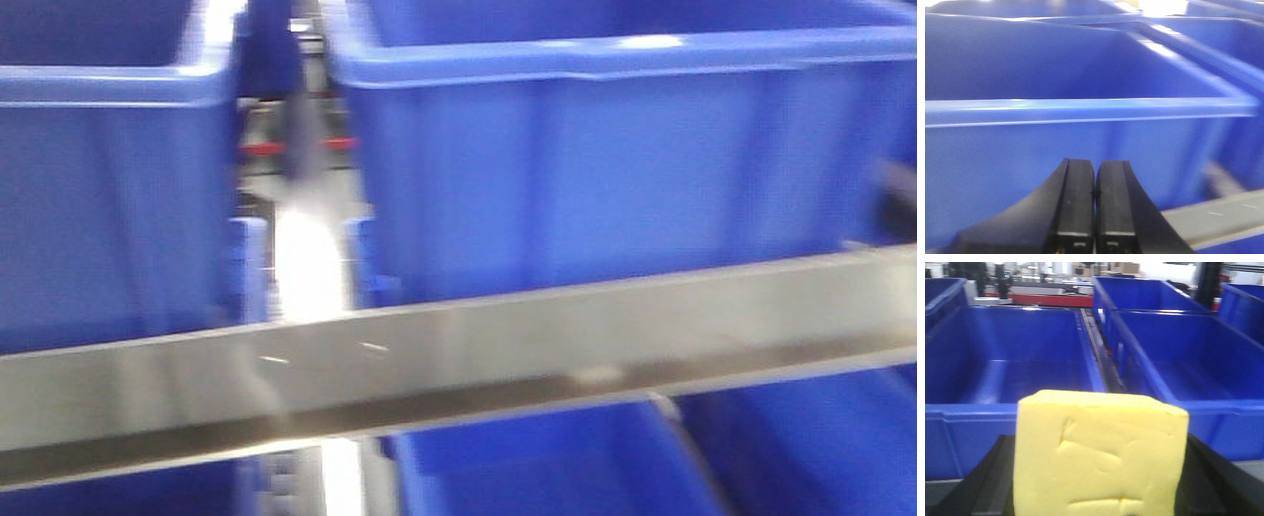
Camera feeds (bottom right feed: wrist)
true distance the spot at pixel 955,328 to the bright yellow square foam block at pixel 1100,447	74.6 cm.
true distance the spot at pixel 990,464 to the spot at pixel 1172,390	71.9 cm.
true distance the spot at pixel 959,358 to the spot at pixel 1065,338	30.6 cm.
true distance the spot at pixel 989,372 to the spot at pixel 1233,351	70.6 cm.
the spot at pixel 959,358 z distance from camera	71.4 cm.
